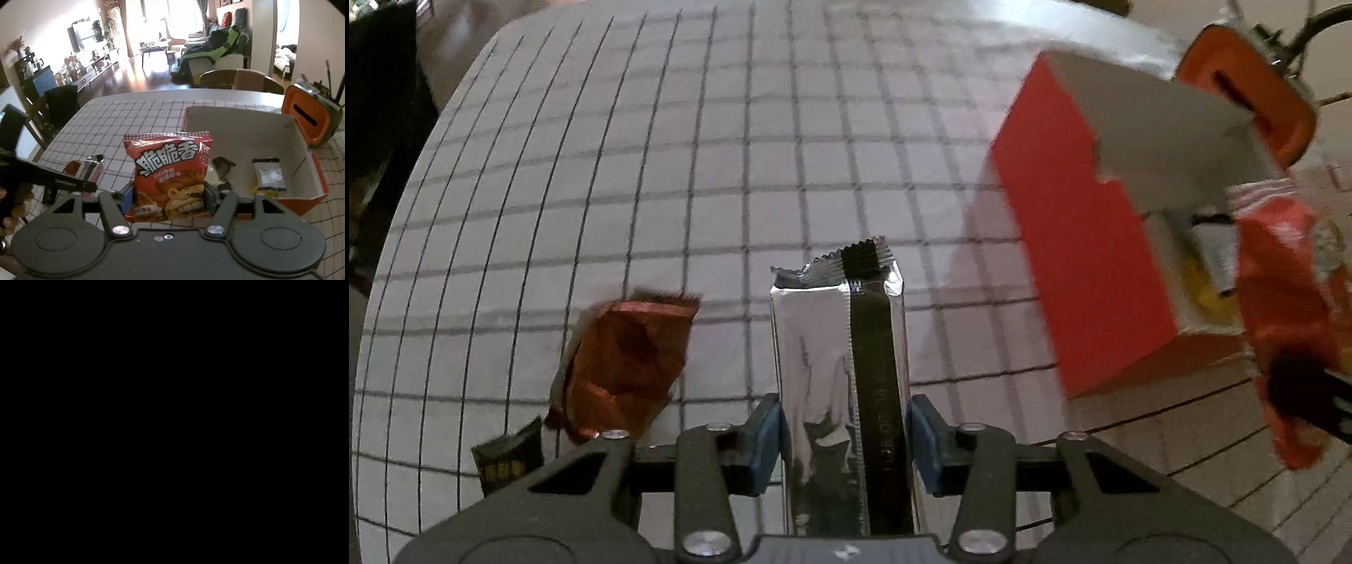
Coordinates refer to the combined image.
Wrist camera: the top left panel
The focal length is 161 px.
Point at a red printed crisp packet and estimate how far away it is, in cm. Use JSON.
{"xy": [170, 172], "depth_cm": 13.0}
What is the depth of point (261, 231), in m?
0.050
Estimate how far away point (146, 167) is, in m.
0.132
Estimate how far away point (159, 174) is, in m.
0.130
